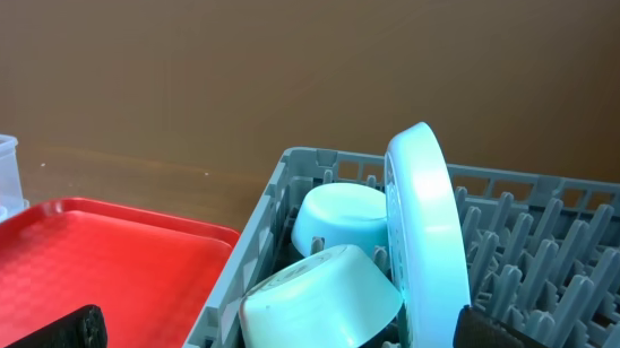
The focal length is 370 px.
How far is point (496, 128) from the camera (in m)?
0.536
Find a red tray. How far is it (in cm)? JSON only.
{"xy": [84, 252], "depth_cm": 41.7}
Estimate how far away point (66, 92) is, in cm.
67.8
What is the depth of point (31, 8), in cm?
62.8
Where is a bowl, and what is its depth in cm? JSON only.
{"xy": [325, 304], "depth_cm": 21.1}
